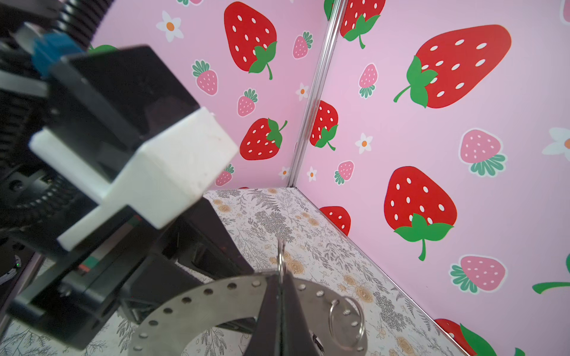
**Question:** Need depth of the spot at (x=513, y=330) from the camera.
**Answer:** 37.6 cm.

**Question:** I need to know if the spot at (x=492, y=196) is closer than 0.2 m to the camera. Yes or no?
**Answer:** No.

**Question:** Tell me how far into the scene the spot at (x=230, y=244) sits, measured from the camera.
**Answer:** 13.2 cm.

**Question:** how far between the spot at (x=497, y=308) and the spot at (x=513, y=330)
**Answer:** 3.5 cm.

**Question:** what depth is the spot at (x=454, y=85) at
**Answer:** 46.4 cm.

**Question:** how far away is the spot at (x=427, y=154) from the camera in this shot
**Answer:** 50.6 cm.

